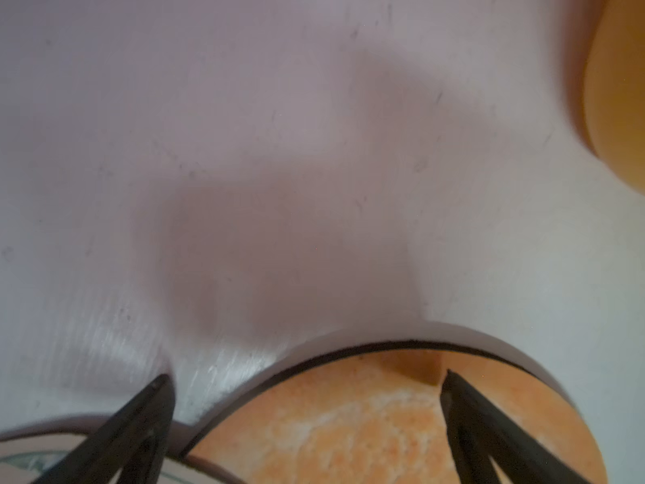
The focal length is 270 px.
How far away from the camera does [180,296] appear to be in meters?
0.090

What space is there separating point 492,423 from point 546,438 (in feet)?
0.241

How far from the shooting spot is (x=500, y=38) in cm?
9.3

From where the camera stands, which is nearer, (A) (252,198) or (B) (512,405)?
(A) (252,198)

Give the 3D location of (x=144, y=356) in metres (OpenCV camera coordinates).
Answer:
(-0.063, 0.038, 0.091)

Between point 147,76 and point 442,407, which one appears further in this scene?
point 442,407

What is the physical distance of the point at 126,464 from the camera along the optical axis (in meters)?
0.075

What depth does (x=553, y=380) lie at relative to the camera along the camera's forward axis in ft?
0.404

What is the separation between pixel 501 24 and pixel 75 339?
0.173m

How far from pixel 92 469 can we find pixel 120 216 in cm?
6.2

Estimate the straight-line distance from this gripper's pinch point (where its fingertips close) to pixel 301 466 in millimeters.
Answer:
32

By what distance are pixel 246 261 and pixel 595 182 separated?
0.434 ft

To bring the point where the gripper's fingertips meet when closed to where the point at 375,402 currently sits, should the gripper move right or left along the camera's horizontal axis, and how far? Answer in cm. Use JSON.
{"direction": "right", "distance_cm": 2.6}

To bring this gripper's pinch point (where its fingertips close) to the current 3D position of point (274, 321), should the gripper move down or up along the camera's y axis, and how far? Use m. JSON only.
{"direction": "up", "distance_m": 0.023}

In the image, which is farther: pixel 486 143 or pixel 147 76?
pixel 486 143

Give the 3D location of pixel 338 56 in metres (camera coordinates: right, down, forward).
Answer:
(0.005, -0.055, 0.086)

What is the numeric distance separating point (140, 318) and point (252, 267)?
41mm

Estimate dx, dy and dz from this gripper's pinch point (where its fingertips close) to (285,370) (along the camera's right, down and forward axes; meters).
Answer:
(-0.007, -0.005, 0.005)

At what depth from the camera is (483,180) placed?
10.1cm

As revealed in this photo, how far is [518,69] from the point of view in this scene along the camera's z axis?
0.096 meters

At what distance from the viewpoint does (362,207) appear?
0.313 feet

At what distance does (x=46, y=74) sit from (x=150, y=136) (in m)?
0.032

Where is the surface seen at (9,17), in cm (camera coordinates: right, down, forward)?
(-8.8, -5.9, 6.9)

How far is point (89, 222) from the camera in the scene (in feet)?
0.266

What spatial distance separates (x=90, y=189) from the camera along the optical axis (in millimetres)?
80
